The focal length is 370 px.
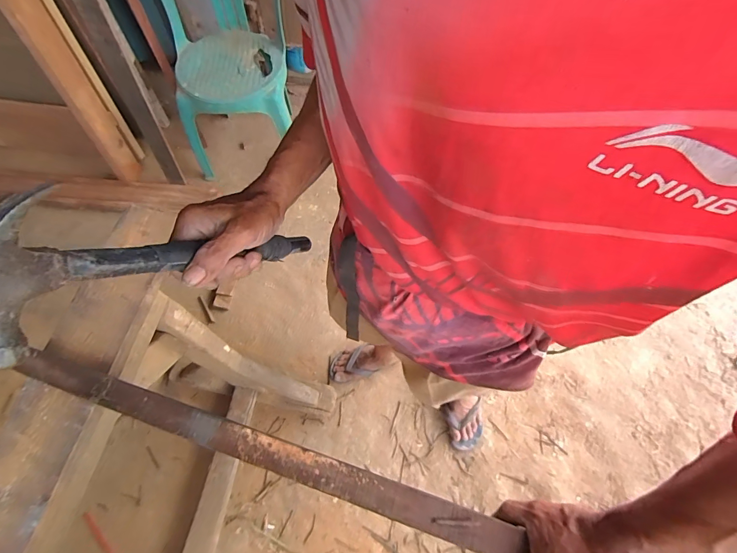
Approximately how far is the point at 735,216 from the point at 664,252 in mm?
29

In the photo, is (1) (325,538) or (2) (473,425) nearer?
(1) (325,538)

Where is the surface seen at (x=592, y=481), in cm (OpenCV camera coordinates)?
(62.9, 57.7, 110.5)

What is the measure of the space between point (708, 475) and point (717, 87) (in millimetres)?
313

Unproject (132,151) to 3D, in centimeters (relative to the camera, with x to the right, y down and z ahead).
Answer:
(-101.5, -54.0, 154.3)

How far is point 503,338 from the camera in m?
0.416

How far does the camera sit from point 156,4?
146.8 centimetres

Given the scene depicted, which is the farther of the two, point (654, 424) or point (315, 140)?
point (654, 424)

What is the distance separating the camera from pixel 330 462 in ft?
1.433

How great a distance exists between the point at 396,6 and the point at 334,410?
1.187 m

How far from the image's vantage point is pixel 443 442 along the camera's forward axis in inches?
46.31

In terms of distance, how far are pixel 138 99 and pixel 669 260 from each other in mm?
1457

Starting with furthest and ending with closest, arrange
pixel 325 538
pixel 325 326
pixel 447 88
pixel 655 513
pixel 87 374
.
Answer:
pixel 325 326
pixel 325 538
pixel 87 374
pixel 655 513
pixel 447 88

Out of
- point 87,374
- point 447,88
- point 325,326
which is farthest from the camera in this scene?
point 325,326

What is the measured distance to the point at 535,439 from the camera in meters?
1.169

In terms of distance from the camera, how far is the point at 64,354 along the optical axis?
1.661 ft

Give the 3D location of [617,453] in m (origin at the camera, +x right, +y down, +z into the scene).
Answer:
(0.720, 0.512, 1.136)

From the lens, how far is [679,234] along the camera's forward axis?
156 millimetres

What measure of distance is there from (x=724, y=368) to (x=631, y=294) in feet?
4.887

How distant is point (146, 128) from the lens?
1261mm

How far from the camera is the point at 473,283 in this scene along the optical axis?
28.0 centimetres

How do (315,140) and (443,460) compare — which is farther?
(443,460)

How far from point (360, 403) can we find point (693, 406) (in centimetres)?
102.3
